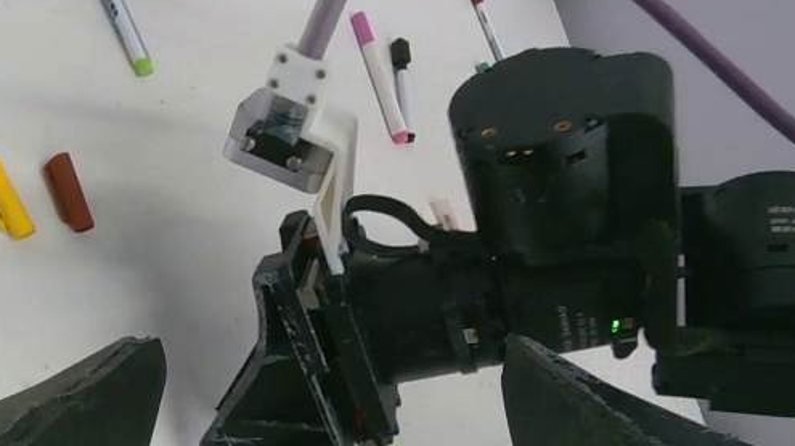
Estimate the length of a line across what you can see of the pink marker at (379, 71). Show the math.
True size ≈ 12.2 cm
Edge pixels: (360, 13), (403, 143)
Size in the image = √((403 − 360)² + (143 − 13)²) = 137 px
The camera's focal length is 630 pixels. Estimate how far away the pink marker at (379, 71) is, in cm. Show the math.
Depth = focal length × true size / size in the image = 630 × 12.2 / 137 = 56.1 cm
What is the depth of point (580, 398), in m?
0.101
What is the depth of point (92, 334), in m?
0.316
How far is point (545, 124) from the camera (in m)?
0.188
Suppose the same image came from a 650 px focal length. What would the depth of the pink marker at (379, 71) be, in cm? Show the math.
Depth = focal length × true size / size in the image = 650 × 12.2 / 137 = 57.9 cm
